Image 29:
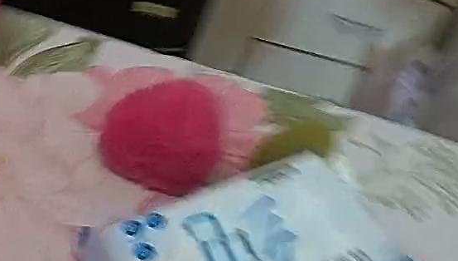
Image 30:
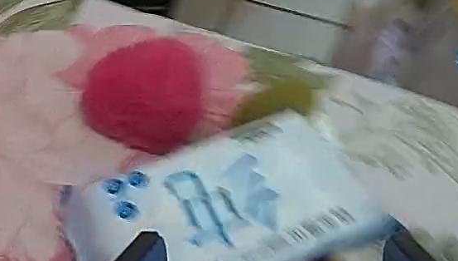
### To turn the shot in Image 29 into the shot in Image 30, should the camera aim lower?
yes

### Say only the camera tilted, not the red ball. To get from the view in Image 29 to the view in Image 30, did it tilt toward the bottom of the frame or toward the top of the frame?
toward the bottom of the frame

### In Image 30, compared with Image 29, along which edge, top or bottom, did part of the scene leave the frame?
top

